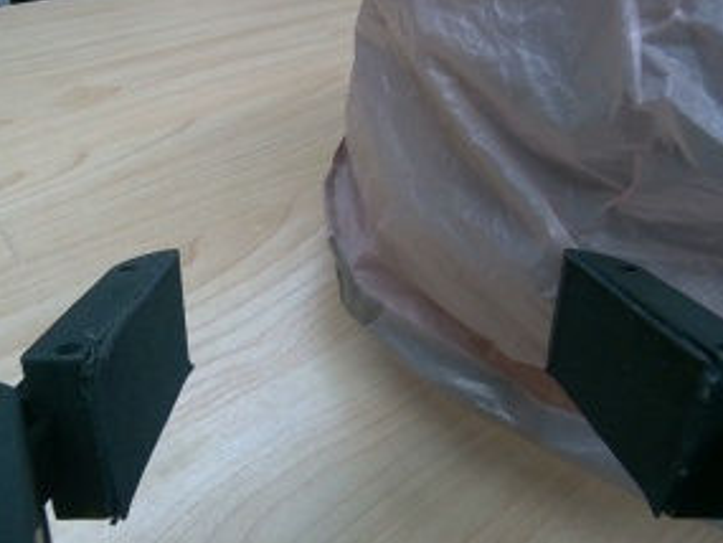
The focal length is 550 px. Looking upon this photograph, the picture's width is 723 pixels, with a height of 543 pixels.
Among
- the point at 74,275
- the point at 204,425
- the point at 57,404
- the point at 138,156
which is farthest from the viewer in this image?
the point at 138,156

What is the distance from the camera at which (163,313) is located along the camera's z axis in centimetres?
9.1

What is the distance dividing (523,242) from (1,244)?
21.8 centimetres

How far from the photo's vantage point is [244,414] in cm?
18.5

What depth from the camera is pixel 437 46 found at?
5.78 inches

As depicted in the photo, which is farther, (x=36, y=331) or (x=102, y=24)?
(x=102, y=24)

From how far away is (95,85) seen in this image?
33.8cm

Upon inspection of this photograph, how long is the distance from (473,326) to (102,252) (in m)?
0.163

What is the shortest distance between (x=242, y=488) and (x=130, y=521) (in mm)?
34

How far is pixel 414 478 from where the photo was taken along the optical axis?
0.579 feet

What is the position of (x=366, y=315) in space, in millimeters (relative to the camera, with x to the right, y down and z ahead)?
(1, 14, 179)

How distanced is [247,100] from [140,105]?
0.064 metres

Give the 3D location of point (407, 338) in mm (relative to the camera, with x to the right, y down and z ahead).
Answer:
(14, 21, 170)

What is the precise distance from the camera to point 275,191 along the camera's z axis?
0.902 feet

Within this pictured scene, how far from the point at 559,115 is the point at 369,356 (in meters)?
0.111

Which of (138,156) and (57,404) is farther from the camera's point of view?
(138,156)

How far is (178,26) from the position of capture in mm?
414

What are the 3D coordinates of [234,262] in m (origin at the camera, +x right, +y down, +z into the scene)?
(-0.055, -0.004, 0.236)

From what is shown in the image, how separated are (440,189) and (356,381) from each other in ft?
0.262

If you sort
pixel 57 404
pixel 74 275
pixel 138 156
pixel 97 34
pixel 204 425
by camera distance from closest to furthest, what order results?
1. pixel 57 404
2. pixel 204 425
3. pixel 74 275
4. pixel 138 156
5. pixel 97 34

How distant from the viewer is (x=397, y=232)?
169mm

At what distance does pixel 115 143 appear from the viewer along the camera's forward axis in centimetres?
29.2

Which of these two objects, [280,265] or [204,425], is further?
[280,265]
